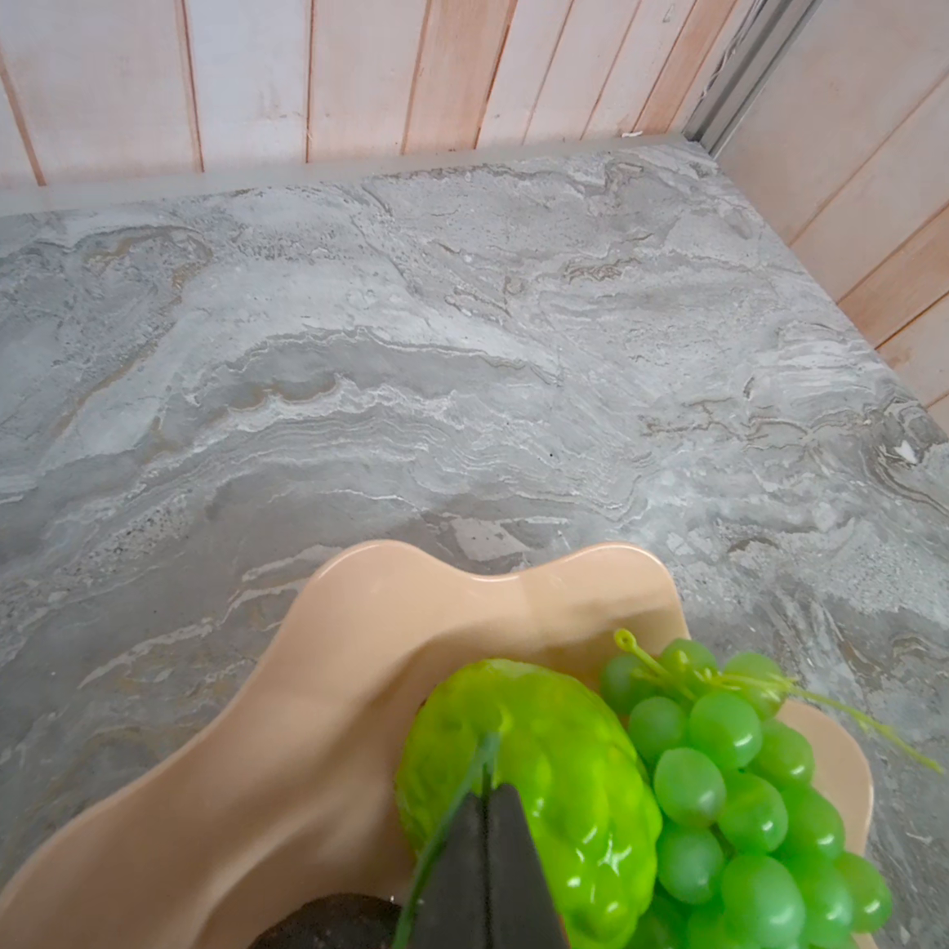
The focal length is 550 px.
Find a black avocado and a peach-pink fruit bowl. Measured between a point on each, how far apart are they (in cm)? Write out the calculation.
Black avocado: at (327, 933), depth ≈ 13.4 cm
Peach-pink fruit bowl: at (268, 764), depth ≈ 14.9 cm
Difference across the image ≈ 3.8 cm
Depth difference = 14.9 − 13.4 = 1.5 cm
Straight-line distance = √(difference across the image² + depth difference²) = √(3.8² + 1.5²) = 4.1 cm
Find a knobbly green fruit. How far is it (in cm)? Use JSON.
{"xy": [563, 789], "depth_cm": 13.4}
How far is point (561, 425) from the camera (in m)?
0.299
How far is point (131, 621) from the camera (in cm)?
19.0
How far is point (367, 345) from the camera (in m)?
0.276
